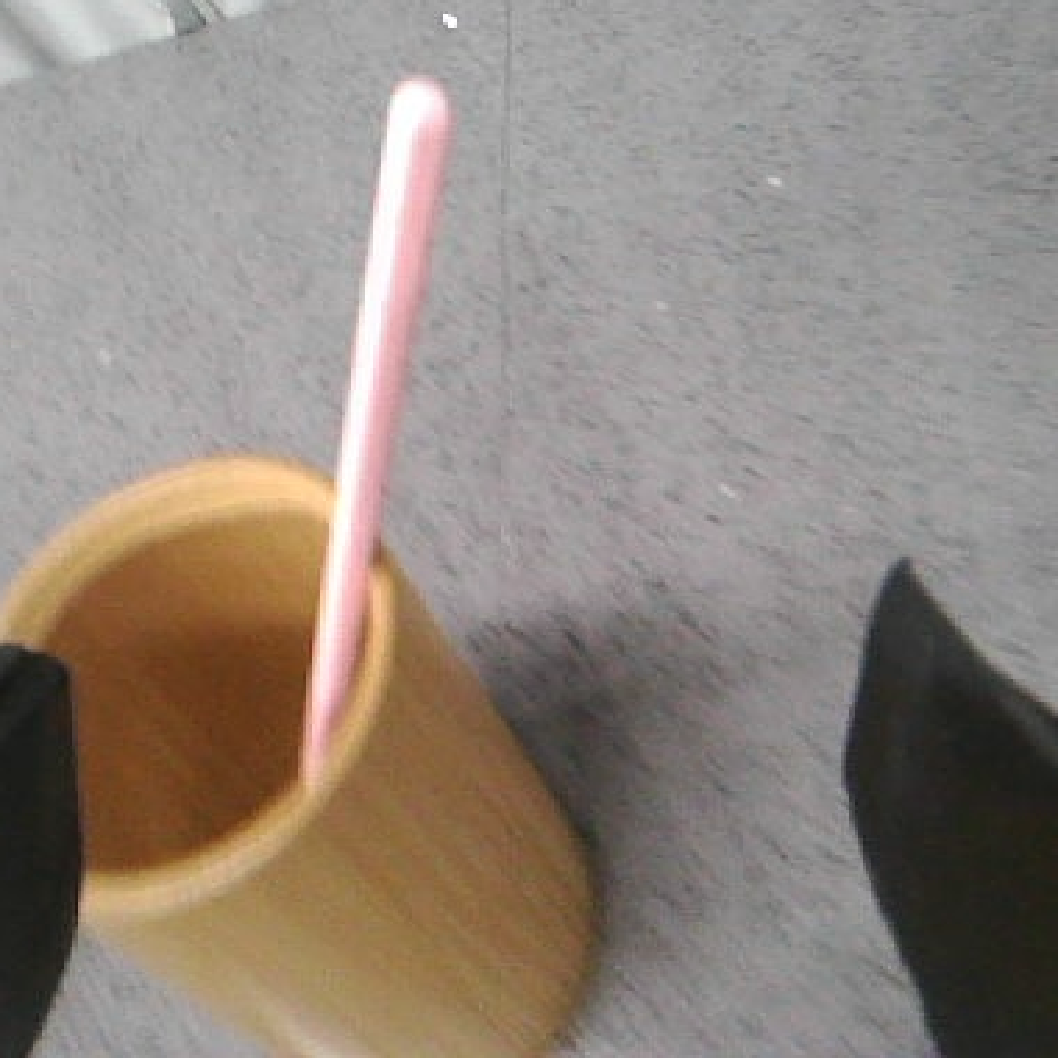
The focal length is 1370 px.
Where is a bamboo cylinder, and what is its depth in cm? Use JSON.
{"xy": [393, 906], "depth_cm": 23.8}
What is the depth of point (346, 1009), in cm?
24.7
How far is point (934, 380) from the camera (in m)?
0.37
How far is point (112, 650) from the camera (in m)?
0.27
